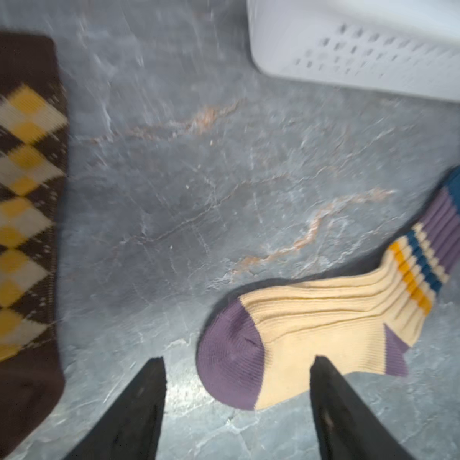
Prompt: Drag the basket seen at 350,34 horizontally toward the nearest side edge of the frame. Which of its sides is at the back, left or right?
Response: left

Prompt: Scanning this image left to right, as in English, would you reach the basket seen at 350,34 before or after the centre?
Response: after

